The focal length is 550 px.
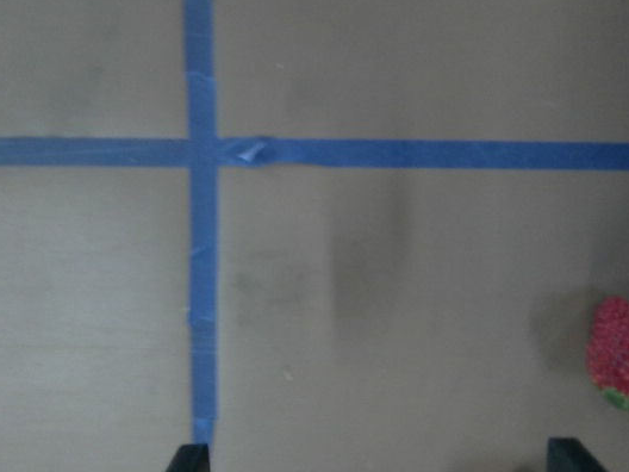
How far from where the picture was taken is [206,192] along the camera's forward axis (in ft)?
0.65

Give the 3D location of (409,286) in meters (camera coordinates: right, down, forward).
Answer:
(0.035, 0.019, 0.203)

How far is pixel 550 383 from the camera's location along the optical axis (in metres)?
0.21

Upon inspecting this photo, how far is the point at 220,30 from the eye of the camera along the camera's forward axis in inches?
7.41

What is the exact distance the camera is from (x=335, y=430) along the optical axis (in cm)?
21.2

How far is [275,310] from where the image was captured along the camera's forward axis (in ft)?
0.67

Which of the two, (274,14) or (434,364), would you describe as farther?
(434,364)

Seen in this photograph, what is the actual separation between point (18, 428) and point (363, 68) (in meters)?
0.19

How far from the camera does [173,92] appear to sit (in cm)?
19.1

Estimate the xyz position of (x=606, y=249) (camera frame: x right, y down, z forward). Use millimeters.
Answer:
(108, 5, 201)

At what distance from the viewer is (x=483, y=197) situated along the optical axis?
0.20 m

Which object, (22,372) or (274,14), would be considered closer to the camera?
(274,14)

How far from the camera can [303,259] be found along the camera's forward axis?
20.1 cm

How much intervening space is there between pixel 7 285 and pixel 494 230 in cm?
17.8

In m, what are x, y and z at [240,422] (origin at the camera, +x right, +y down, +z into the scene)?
(-0.029, 0.072, 0.212)

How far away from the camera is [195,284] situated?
0.20m

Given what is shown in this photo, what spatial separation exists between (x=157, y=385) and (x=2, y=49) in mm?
128

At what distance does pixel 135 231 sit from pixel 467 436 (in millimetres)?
148
